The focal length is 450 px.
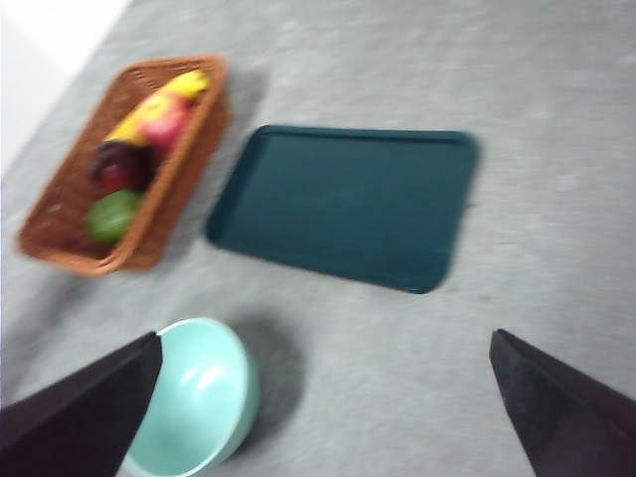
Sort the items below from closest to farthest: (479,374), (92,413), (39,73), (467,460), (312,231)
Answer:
(92,413) → (467,460) → (479,374) → (312,231) → (39,73)

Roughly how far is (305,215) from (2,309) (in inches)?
16.37

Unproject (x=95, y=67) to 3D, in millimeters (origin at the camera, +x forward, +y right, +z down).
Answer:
(788, -402, -298)

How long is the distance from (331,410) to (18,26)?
77.6 cm

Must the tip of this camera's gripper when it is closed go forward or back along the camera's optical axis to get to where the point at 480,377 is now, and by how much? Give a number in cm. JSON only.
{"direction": "forward", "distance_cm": 19.8}

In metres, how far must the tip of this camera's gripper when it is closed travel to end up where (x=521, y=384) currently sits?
0.05

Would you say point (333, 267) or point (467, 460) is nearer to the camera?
point (467, 460)

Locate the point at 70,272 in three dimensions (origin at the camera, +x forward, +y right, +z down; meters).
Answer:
(0.547, -0.311, 0.043)

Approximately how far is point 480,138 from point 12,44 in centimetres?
73.9

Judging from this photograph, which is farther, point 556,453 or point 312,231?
point 312,231

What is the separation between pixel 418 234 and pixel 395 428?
15.9cm

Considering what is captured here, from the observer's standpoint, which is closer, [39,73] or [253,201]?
[253,201]

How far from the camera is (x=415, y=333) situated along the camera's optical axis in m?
0.35

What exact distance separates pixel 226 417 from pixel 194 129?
0.961ft

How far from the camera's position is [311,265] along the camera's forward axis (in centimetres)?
41.5

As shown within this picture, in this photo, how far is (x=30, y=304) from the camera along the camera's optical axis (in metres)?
0.55

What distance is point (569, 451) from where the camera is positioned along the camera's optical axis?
0.09m

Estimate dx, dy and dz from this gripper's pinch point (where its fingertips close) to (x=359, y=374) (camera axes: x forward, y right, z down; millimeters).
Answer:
(232, 25, 79)

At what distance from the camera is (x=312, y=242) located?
0.43 meters

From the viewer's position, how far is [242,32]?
2.180ft

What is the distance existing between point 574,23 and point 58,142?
721 millimetres

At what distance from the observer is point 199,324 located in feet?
1.25

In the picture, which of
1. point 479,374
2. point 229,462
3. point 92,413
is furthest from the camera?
point 229,462

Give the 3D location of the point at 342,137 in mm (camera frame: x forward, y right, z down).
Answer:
(479, 17, -107)

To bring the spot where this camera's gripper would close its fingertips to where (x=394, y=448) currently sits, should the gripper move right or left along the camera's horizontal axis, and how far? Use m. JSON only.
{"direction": "right", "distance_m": 0.047}

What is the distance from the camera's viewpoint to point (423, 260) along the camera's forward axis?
0.38 m

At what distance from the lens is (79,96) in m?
0.76
